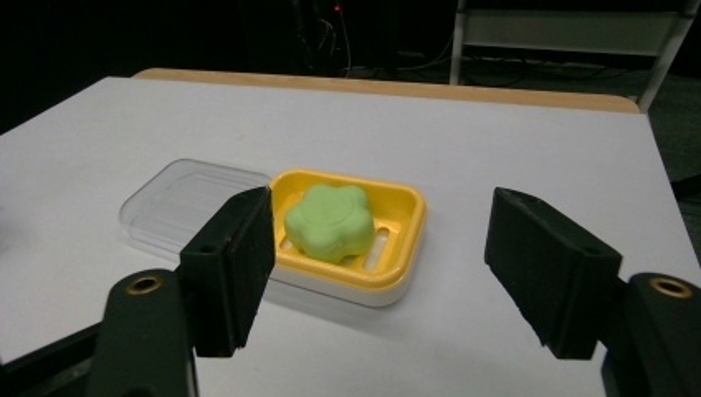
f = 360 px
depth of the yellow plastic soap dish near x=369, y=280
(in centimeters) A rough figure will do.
22 centimeters
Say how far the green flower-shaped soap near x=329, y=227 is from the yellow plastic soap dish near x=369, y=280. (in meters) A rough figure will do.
0.05 meters
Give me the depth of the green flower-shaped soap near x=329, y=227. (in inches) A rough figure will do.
10 inches
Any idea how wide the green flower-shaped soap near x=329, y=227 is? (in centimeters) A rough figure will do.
6 centimeters
